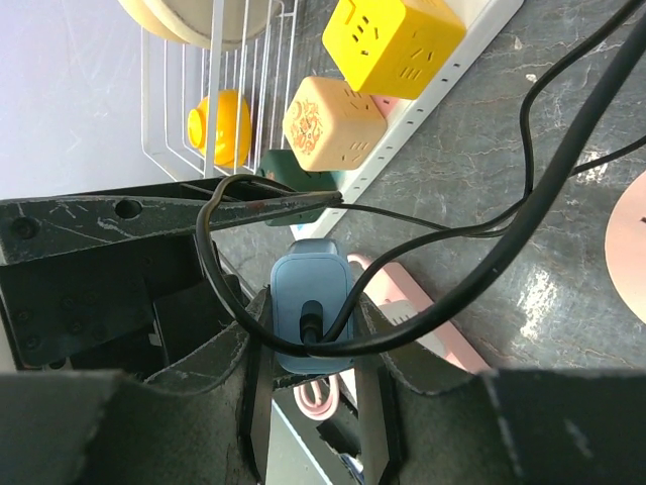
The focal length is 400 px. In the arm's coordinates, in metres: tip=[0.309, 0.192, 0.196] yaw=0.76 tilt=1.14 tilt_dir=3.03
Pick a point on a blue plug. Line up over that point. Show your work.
Blue plug: pixel (310, 277)
Spot straight below the gripper: (545, 258)
Error right in the image ≈ 0.012 m, ignoring height (the point only appears left of the landing spot because of the viewpoint)
Error up in the image ≈ 0.011 m, ignoring height (the point only appears below the landing spot because of the viewpoint)
Image right, in the arm's axes = (cos(yaw), sin(yaw)) = (cos(0.76), sin(0.76)) = (0.725, 0.689)
Image up, in the arm's axes = (-sin(yaw), cos(yaw)) = (-0.689, 0.725)
Move = error right × image right + error up × image up = 0.012 × (0.725, 0.689) + 0.011 × (-0.689, 0.725) = (0.001, 0.016) m
New position = tip + move = (0.309, 0.192) + (0.001, 0.016) = (0.310, 0.208) m
Length of the move = √(0.001² + 0.016²) = 0.016 m
Lined up to begin with (within 0.02 m)? 0.016 < 0.02, so yes
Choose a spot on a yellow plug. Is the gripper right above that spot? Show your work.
Yellow plug: pixel (389, 45)
Spot straight below the gripper: (545, 258)
Error right in the image ≈ -0.054 m
Error up in the image ≈ 0.130 m
Image right, in the arm's axes = (cos(yaw), sin(yaw)) = (cos(0.76), sin(0.76)) = (0.725, 0.689)
Image up, in the arm's axes = (-sin(yaw), cos(yaw)) = (-0.689, 0.725)
Move = error right × image right + error up × image up = -0.054 × (0.725, 0.689) + 0.130 × (-0.689, 0.725) = (-0.129, 0.057) m
New position = tip + move = (0.309, 0.192) + (-0.129, 0.057) = (0.180, 0.249) m
Length of the move = √((-0.129)² + 0.057²) = 0.141 m
Lined up (within 0.02 m)? 0.141 ≥ 0.02, so no
